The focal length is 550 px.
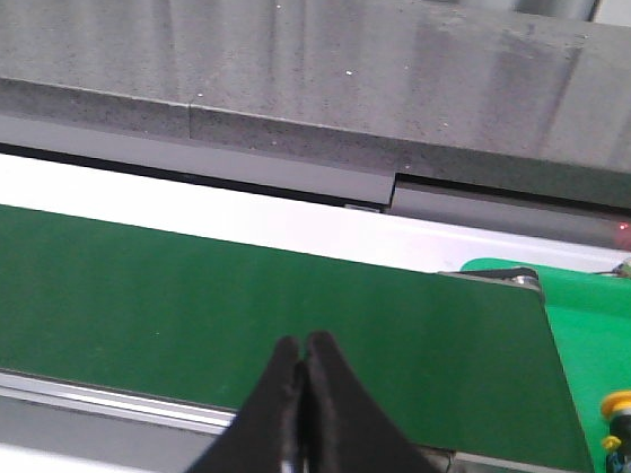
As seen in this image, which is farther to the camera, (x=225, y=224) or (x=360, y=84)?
(x=360, y=84)

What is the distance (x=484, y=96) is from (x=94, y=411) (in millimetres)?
545

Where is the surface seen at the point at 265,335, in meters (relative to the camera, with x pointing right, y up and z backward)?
(-0.031, -0.063, -0.352)

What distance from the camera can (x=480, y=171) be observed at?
1.822 ft

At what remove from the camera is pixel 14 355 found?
12.56 inches

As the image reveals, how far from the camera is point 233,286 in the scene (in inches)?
15.16

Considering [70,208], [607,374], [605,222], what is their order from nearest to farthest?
[607,374] → [70,208] → [605,222]

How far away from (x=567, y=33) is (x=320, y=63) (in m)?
0.504

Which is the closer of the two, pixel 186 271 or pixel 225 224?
pixel 186 271

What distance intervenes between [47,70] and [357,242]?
1.220 ft

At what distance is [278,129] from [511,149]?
231 millimetres

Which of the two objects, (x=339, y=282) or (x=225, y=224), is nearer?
(x=339, y=282)

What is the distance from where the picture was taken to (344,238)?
0.564 metres

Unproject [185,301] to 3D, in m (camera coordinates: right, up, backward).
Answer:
(-0.086, -0.043, -0.368)

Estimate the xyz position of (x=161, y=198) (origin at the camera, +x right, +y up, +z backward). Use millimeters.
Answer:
(-163, 41, -585)

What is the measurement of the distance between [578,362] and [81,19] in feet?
2.275

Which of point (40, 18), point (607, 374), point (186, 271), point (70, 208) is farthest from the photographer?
point (40, 18)

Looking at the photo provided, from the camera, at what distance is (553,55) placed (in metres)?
0.834

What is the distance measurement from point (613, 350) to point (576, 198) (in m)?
0.159

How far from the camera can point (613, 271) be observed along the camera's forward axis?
22.05 inches

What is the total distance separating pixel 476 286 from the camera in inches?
16.27

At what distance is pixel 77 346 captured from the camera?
329 millimetres

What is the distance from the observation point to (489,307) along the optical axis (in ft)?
1.302
